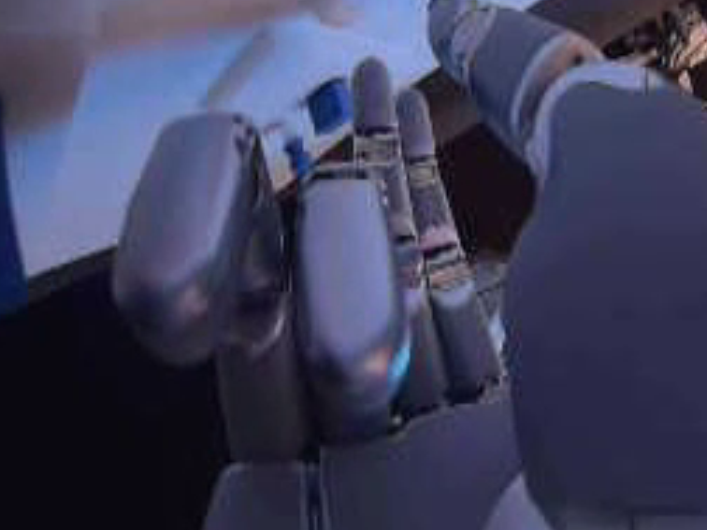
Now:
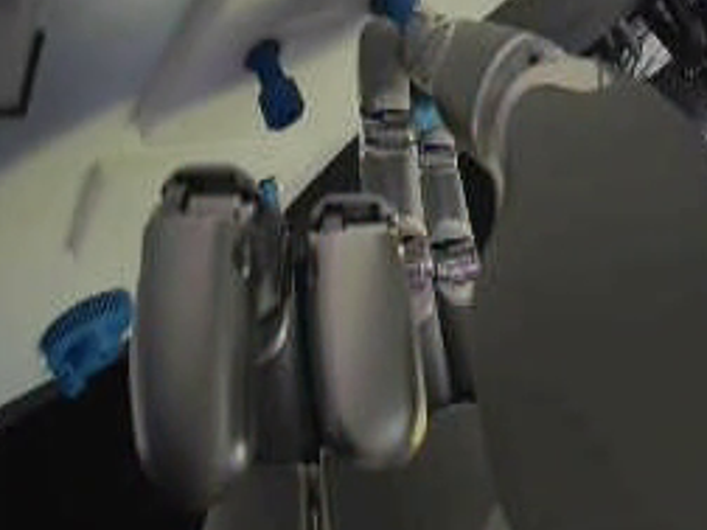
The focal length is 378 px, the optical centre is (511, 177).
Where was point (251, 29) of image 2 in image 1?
out of view
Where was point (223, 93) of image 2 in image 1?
out of view
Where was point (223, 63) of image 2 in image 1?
out of view
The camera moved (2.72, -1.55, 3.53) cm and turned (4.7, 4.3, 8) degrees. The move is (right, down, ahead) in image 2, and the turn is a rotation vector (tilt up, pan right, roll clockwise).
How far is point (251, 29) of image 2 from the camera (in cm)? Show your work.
In image 1: out of view, so can't triangulate
Depth ≈ 8.8 cm
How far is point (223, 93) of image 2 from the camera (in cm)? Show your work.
In image 1: out of view, so can't triangulate
Depth ≈ 9.9 cm
